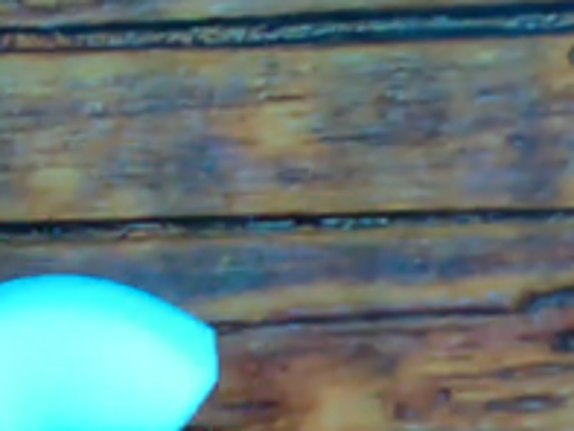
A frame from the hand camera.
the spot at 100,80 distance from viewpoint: 290 mm
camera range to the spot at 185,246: 296 mm
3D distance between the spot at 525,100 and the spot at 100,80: 93 mm
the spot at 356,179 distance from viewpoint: 298 mm
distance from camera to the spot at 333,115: 297 mm
